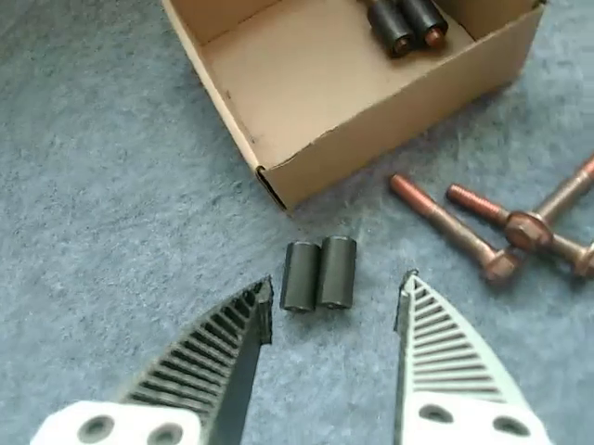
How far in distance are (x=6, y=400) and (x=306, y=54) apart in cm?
28.0

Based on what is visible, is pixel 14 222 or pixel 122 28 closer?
pixel 14 222

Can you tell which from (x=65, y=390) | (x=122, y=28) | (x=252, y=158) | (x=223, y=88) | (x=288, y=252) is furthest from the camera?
(x=122, y=28)

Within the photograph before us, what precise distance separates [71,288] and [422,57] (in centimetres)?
25.6

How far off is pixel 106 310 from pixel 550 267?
9.39 inches

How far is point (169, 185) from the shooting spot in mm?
268

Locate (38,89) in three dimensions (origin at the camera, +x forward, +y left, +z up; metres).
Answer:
(0.335, 0.207, 0.106)

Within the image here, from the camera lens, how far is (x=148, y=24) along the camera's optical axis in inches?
12.90

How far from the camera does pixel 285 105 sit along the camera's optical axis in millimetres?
262

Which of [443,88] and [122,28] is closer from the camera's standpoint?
[443,88]

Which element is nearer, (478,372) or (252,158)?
(478,372)

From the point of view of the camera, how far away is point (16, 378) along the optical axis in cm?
25.0

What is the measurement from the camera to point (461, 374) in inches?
3.43

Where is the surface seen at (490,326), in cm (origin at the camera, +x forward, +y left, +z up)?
(19.2, -8.8, -4.8)

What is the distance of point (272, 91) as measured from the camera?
0.27m

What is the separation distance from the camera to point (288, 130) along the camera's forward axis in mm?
255

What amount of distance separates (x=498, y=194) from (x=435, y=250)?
0.04 metres

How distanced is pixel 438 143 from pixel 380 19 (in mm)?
84

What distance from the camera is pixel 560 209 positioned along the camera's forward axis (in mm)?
187

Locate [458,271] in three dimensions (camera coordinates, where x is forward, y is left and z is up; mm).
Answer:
(204, -78, -24)

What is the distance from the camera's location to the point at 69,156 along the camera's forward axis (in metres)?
0.30

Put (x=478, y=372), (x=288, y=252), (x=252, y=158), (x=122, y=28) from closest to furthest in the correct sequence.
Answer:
1. (x=478, y=372)
2. (x=252, y=158)
3. (x=288, y=252)
4. (x=122, y=28)

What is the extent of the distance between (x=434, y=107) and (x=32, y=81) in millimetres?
318
